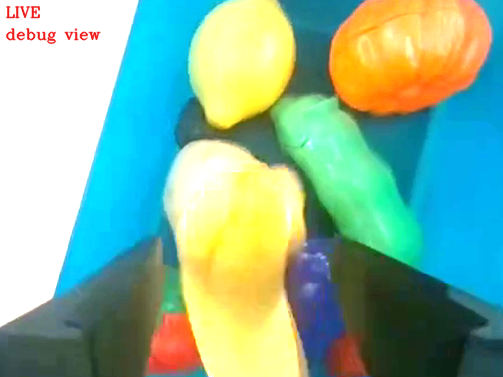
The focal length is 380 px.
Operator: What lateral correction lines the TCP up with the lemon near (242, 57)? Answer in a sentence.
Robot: Centering the tool tip on the lemon near (242, 57) calls for a sideways translation of 0.4 cm right.
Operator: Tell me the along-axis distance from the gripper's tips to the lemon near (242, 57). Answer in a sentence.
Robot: Only counting the approach direction, the lemon near (242, 57) is forward of the fingertip plane by 5.4 cm.
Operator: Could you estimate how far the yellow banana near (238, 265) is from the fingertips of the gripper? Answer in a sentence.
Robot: The yellow banana near (238, 265) lies roughly 0.9 cm from the fingertips.
